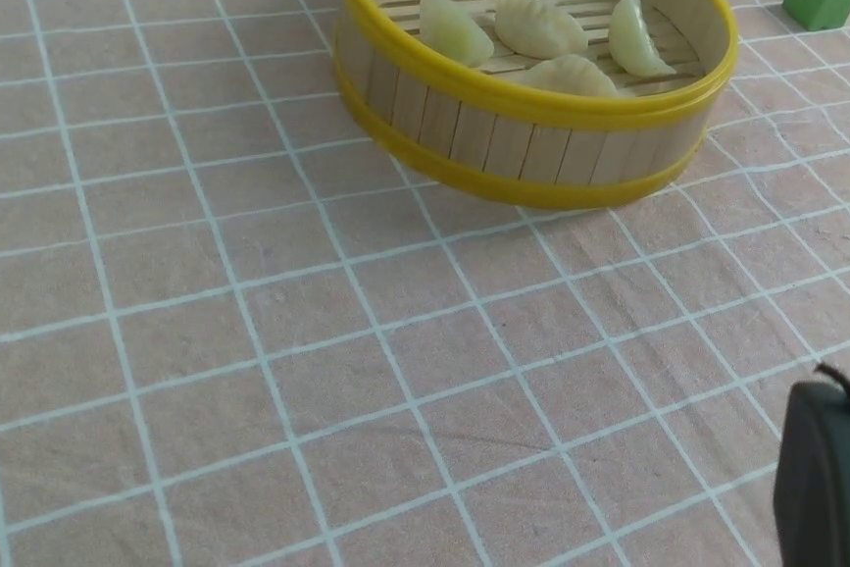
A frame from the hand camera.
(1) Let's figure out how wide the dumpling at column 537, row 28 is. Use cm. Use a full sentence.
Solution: From the image, the width of the dumpling at column 537, row 28 is estimated at 3 cm.
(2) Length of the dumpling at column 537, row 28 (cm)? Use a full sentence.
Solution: Measured along its longest side, the dumpling at column 537, row 28 is about 5 cm.
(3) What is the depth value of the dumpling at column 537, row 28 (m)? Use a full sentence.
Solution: From where the picture was taken, the dumpling at column 537, row 28 is about 0.49 m away.
